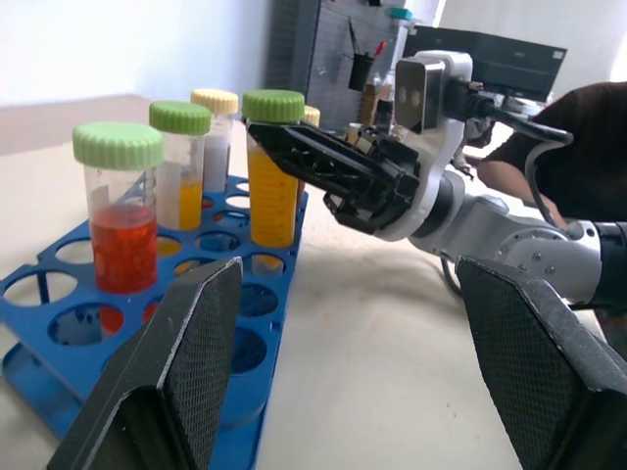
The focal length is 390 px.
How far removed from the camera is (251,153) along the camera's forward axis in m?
0.228

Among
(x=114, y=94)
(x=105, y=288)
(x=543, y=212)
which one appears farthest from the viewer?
(x=114, y=94)

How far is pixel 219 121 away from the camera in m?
0.282

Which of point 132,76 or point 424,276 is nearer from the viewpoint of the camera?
point 424,276

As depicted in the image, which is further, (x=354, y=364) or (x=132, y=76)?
(x=132, y=76)

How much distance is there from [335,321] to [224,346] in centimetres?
18.5

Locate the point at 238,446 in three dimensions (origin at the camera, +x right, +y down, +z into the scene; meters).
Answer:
(-0.033, 0.092, 0.166)

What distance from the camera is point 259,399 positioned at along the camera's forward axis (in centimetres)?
14.4

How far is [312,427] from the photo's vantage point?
0.619ft

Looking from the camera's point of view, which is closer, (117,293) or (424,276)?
(117,293)

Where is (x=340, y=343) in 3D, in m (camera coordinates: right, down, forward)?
(0.017, 0.070, 0.247)

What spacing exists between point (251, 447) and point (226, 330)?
0.349 ft

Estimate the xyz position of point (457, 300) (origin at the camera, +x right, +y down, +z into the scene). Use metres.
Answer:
(0.116, 0.054, 0.314)

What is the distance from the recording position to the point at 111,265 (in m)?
0.176

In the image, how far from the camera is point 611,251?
25.4cm

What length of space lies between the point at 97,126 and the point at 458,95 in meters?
0.180

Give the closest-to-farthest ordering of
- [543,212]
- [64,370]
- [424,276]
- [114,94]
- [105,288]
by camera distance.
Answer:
[64,370] → [105,288] → [543,212] → [424,276] → [114,94]

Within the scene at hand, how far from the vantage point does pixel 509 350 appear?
7.6 cm

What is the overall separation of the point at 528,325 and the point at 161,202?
0.223 meters

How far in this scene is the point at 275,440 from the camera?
0.587ft

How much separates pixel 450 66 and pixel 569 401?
0.197m

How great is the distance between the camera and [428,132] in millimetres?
235

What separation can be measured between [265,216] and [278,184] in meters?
0.024
